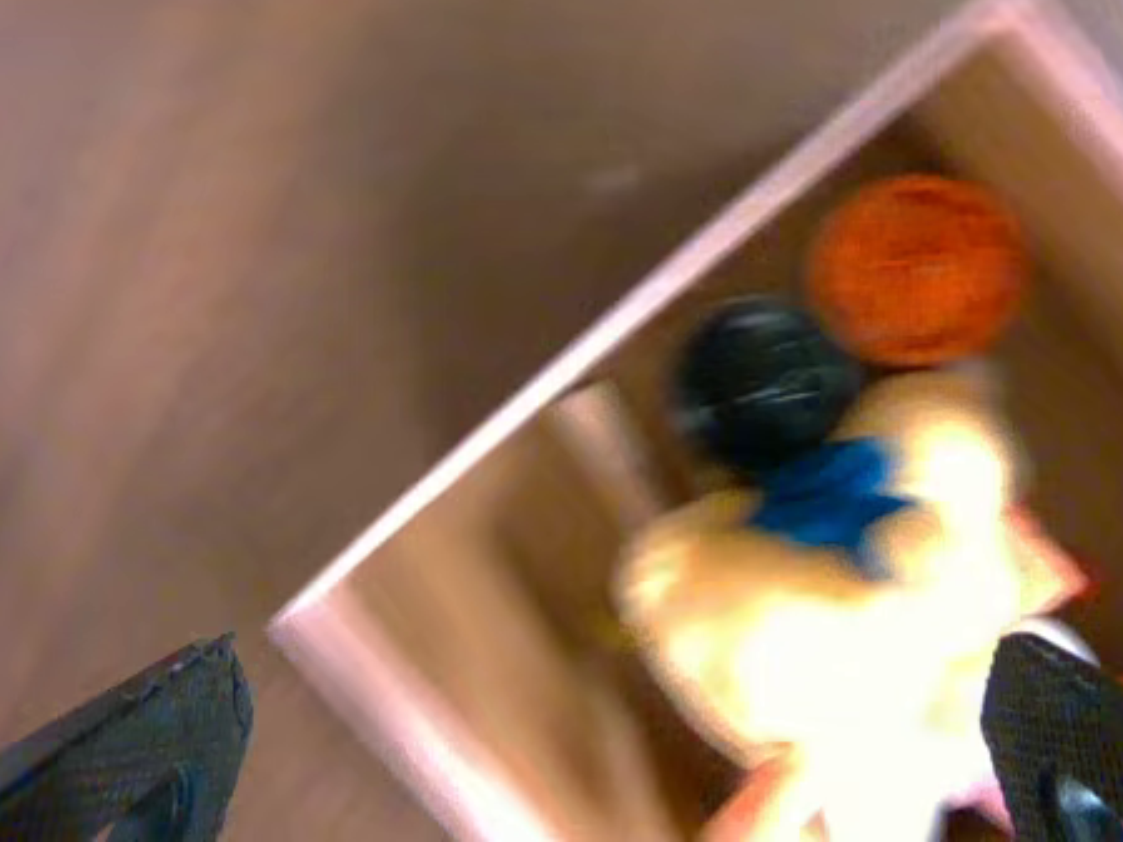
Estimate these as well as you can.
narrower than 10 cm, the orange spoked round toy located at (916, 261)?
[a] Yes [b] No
a
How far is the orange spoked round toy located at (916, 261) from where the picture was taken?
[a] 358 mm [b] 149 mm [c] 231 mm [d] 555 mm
c
